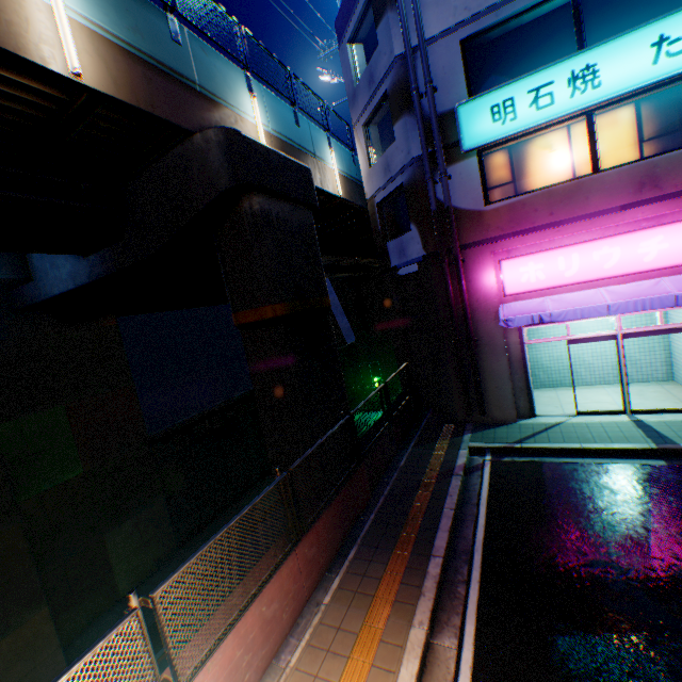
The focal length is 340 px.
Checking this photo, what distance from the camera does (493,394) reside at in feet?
36.1

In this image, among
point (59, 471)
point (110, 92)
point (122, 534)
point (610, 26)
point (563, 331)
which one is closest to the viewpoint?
point (110, 92)

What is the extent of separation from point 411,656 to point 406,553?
184 centimetres

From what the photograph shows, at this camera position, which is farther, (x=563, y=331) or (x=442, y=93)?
(x=563, y=331)

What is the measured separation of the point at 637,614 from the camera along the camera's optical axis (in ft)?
15.4

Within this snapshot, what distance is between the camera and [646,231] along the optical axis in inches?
344

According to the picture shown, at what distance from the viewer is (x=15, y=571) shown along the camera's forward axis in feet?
35.1

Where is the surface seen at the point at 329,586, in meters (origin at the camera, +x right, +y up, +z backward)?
(-0.19, -4.27, -5.93)

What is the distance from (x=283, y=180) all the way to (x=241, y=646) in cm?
984

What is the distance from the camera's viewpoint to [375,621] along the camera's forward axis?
16.8 ft

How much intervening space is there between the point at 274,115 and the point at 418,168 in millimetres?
4940

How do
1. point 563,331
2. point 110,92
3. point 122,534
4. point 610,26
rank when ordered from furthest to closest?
point 122,534
point 563,331
point 610,26
point 110,92

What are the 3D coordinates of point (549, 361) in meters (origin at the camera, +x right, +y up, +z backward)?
(8.00, -0.80, -13.10)

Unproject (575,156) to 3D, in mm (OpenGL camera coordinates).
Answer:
(6546, 5151, -9500)

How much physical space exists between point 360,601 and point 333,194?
44.5ft

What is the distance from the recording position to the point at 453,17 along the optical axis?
31.6 feet

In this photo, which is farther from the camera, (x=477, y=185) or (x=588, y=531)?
(x=477, y=185)

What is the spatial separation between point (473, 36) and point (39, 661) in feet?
75.9

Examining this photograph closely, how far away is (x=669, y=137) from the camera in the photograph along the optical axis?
8.64 meters

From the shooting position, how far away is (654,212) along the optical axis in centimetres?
855

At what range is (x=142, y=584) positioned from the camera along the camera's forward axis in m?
15.8

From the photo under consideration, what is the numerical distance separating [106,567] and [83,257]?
1330cm
